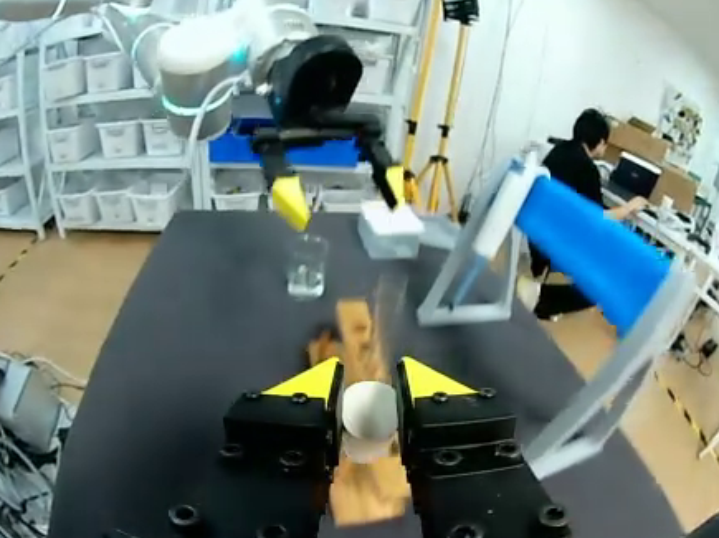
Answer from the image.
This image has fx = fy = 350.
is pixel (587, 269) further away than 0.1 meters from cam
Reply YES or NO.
YES
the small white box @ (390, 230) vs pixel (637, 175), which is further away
Pixel (637, 175)
